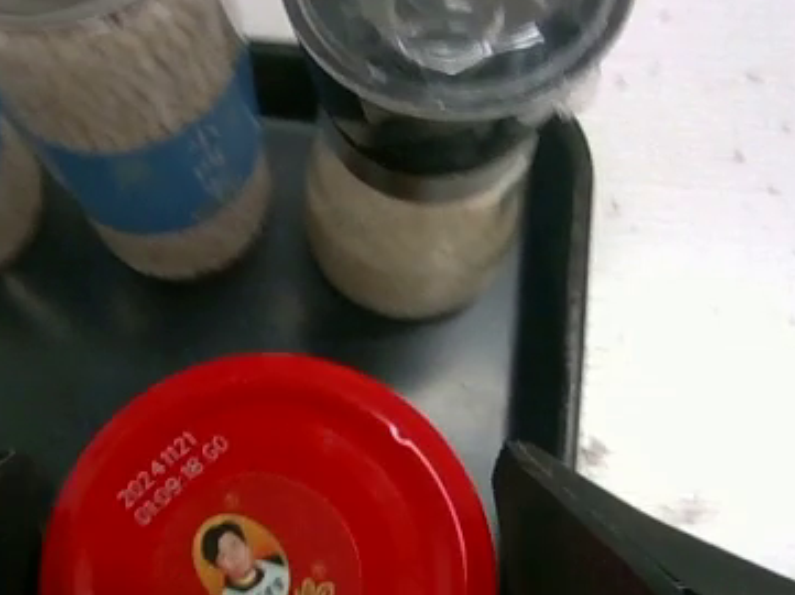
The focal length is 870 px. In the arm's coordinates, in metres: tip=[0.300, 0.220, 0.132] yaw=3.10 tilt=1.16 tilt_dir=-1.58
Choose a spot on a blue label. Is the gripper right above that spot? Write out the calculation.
Blue label: at (159, 188)
Spot straight below the gripper: (263, 468)
Offset right in the picture ≈ -0.029 m
Offset up in the picture ≈ 0.075 m
Picture right, in the arm's axes = (cos(yaw), sin(yaw)) = (cos(3.10), sin(3.10)) = (-0.999, 0.042)
Picture up, in the arm's axes = (-sin(yaw), cos(yaw)) = (-0.042, -0.999)
Move = offset right × picture right + offset up × picture up = -0.029 × (-0.999, 0.042) + 0.075 × (-0.042, -0.999) = (0.026, -0.076) m
New position = tip + move = (0.300, 0.220) + (0.026, -0.076) = (0.326, 0.144) m
Length of the move = √(0.026² + (-0.076)²) = 0.080 m
Lined up (within 0.02 m)? 0.080 ≥ 0.02, so no
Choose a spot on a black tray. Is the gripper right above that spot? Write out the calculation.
Black tray: at (27, 358)
Spot straight below the gripper: (263, 468)
Offset right in the picture ≈ -0.087 m
Offset up in the picture ≈ 0.054 m
Picture right, in the arm's axes = (cos(yaw), sin(yaw)) = (cos(3.10), sin(3.10)) = (-0.999, 0.042)
Picture up, in the arm's axes = (-sin(yaw), cos(yaw)) = (-0.042, -0.999)
Move = offset right × picture right + offset up × picture up = -0.087 × (-0.999, 0.042) + 0.054 × (-0.042, -0.999) = (0.085, -0.058) m
New position = tip + move = (0.300, 0.220) + (0.085, -0.058) = (0.385, 0.162) m
Length of the move = √(0.085² + (-0.058)²) = 0.103 m
Lined up (within 0.02 m)? 0.103 ≥ 0.02, so no
